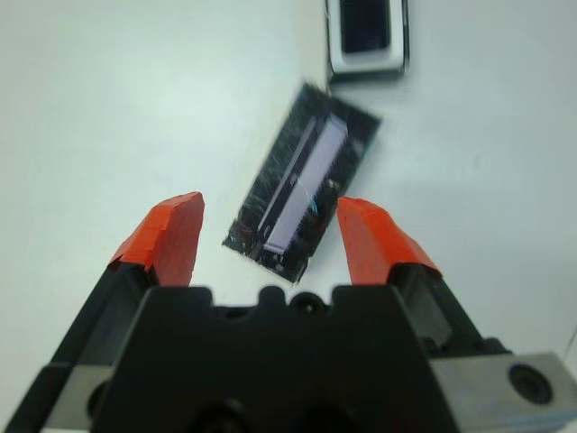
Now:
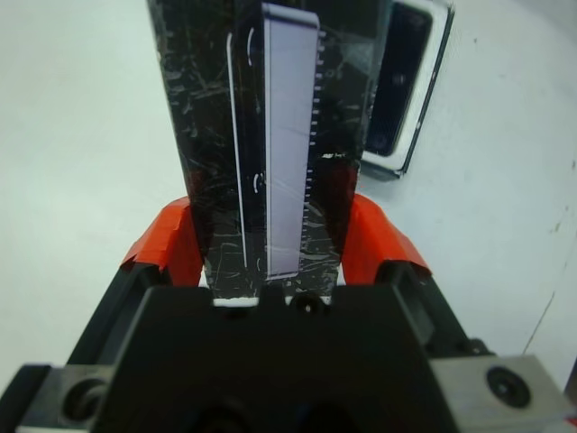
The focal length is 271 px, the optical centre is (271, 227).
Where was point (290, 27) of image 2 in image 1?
out of view
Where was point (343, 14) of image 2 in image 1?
out of view
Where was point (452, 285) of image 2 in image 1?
[509, 169]
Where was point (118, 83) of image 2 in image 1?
[156, 110]
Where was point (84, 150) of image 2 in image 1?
[148, 168]
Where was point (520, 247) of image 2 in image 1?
[570, 108]
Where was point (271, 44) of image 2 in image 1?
out of view
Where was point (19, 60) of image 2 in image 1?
[85, 122]
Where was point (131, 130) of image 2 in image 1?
[175, 140]
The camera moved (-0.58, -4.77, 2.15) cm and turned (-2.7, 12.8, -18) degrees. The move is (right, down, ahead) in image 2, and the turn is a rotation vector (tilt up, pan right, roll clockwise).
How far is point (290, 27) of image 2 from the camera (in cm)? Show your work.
Same point in image 1: out of view, so can't triangulate
Depth by eye: about 7.1 cm
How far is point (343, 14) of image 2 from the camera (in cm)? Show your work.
Same point in image 1: out of view, so can't triangulate
Depth by eye: about 7.0 cm
